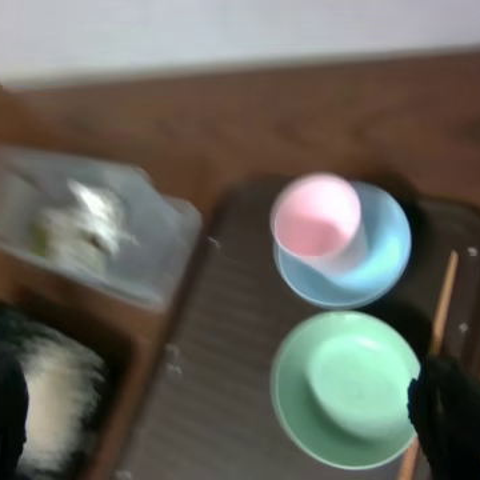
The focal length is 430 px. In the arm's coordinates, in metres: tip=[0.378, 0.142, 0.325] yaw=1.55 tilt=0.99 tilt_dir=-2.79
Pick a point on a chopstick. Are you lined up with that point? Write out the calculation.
Chopstick: pixel (410, 458)
Spot straight below the gripper: (404, 438)
Gap right in the picture ≈ 0.002 m
Gap up in the picture ≈ -0.014 m
Picture right, in the arm's axes = (cos(yaw), sin(yaw)) = (cos(1.55), sin(1.55)) = (0.021, 1.000)
Picture up, in the arm's axes = (-sin(yaw), cos(yaw)) = (-1.000, 0.021)
Move = gap right · picture right + gap up · picture up = 0.002 · (0.021, 1.000) + (-0.014) · (-1.000, 0.021) = (0.014, 0.002) m
Target = tip + move = (0.378, 0.142) + (0.014, 0.002) = (0.392, 0.144) m
Length of the move = √(0.014² + 0.002²) = 0.014 m
Lined up (within 0.02 m)? 0.014 < 0.02, so yes
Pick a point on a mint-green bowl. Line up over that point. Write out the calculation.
Mint-green bowl: pixel (347, 366)
Spot straight below the gripper: (404, 438)
Gap right in the picture ≈ -0.037 m
Gap up in the picture ≈ 0.060 m
Picture right, in the arm's axes = (cos(yaw), sin(yaw)) = (cos(1.55), sin(1.55)) = (0.021, 1.000)
Picture up, in the arm's axes = (-sin(yaw), cos(yaw)) = (-1.000, 0.021)
Move = gap right · picture right + gap up · picture up = -0.037 · (0.021, 1.000) + 0.060 · (-1.000, 0.021) = (-0.061, -0.036) m
Target = tip + move = (0.378, 0.142) + (-0.061, -0.036) = (0.317, 0.106) m
Length of the move = √((-0.061)² + (-0.036)²) = 0.071 m
Lined up before moving (within 0.02 m)? 0.071 ≥ 0.02, so no
